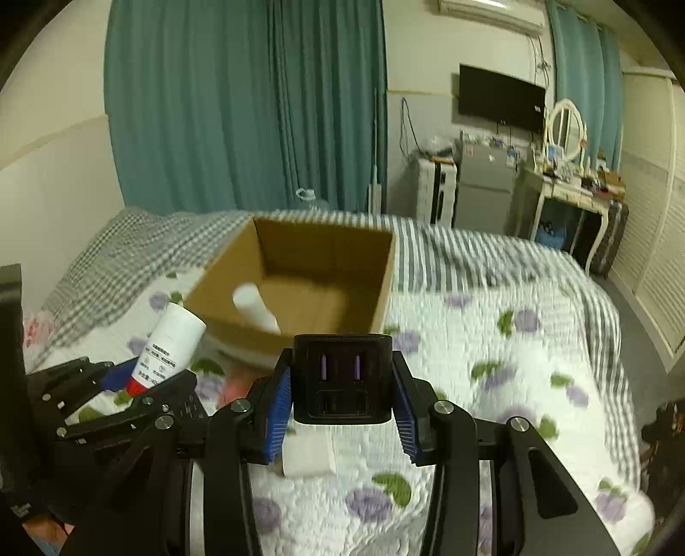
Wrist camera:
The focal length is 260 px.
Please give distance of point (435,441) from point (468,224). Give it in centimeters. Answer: 190.5 centimeters
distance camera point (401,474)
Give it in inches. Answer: 8.3 inches
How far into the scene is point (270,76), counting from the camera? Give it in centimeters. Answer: 160.6 centimeters
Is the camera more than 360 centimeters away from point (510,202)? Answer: no
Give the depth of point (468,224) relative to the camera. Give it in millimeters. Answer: 1687 millimeters
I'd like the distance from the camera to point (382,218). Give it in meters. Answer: 0.579 meters
